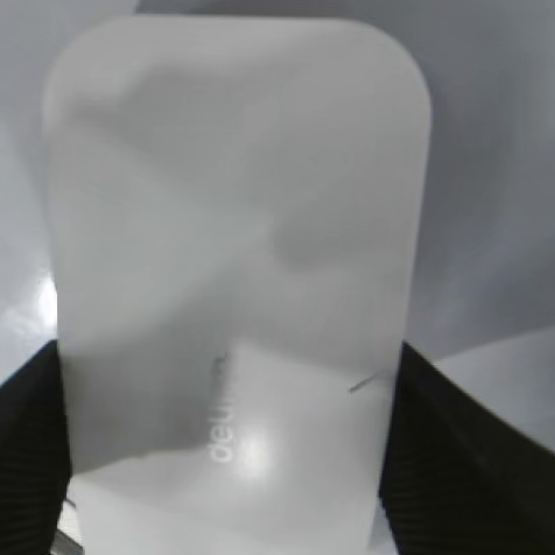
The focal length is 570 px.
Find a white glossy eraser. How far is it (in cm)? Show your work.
Position in the image: (237, 169)
Opposite edges: (56, 285), (409, 285)
Apparent size = 409 - 56 = 353 px
True size ≈ 6.0 cm
Depth = focal length * true size / apparent size = 570 * 6.0 / 353 = 9.7 cm
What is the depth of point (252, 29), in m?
0.086
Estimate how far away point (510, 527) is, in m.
0.064
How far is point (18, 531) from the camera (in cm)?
8.3
